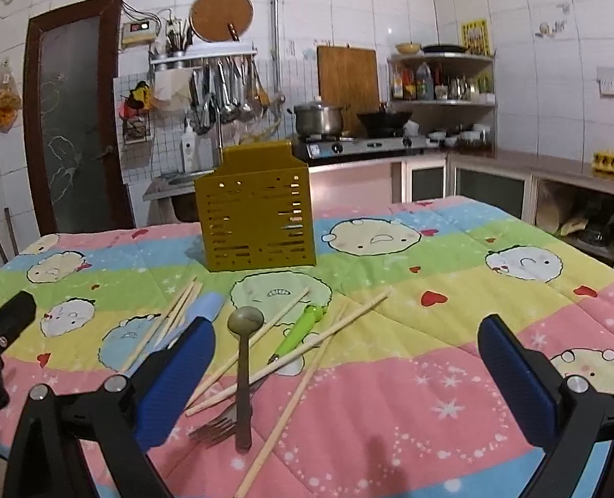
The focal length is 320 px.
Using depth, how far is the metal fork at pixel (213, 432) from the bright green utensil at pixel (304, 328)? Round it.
5 in

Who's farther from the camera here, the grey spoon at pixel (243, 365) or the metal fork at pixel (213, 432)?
the grey spoon

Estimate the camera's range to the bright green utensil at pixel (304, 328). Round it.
11 in

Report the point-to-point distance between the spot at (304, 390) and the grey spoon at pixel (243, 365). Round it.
2 in

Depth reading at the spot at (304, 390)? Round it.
9 in

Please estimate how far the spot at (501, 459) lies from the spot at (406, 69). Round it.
90 in

